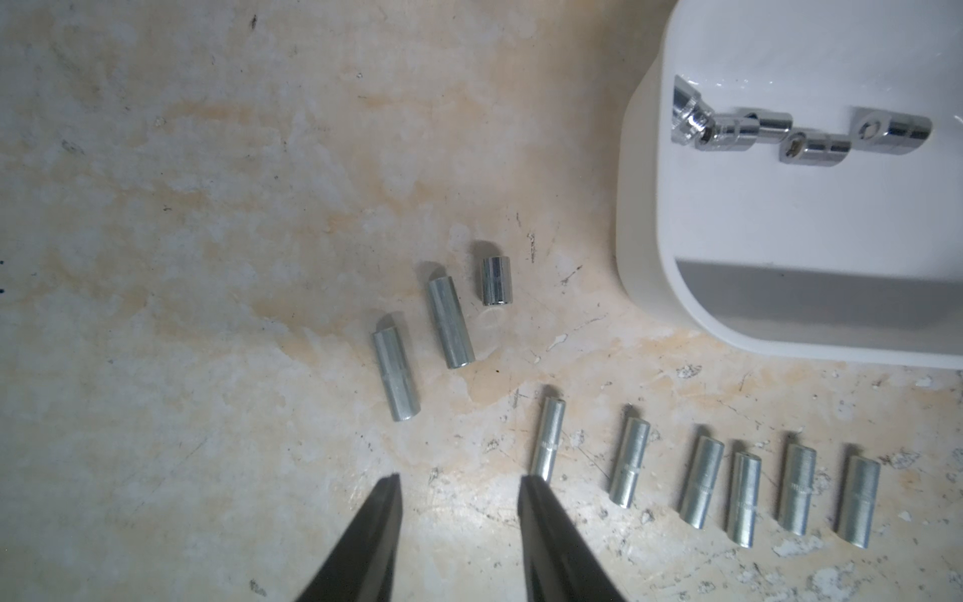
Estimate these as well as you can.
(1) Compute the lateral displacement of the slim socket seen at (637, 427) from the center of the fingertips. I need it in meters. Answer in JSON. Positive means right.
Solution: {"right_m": 0.096}
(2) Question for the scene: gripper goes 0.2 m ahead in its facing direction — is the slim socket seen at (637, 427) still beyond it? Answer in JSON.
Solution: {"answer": false}
